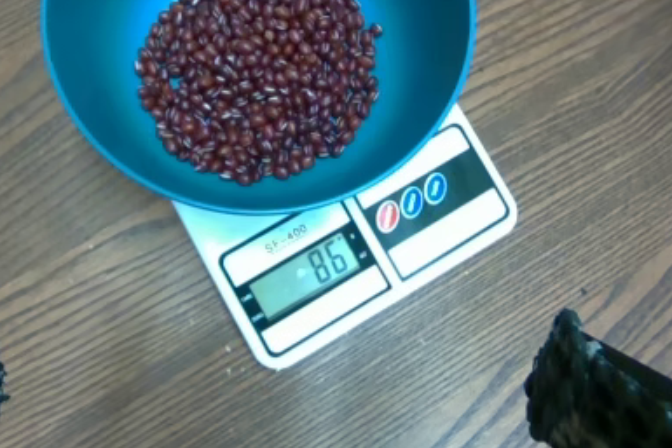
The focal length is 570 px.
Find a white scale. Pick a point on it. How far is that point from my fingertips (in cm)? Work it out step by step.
Where the fingertips would meet: pixel (269, 354), depth ≈ 9.5 cm
White scale: pixel (311, 267), depth ≈ 27.8 cm
Forward = object depth - fingertip depth = 27.8 - 9.5 = 18.3 cm
Right of the fingertips ≈ 1.9 cm
Down from the fingertips ≈ 2.2 cm
Total distance = √(forward² + right² + down²) = √(18.3² + 1.9² + 2.2²) = 18.5 cm
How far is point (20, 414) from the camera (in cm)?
27.3
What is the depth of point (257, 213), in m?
0.199
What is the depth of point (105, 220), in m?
0.298
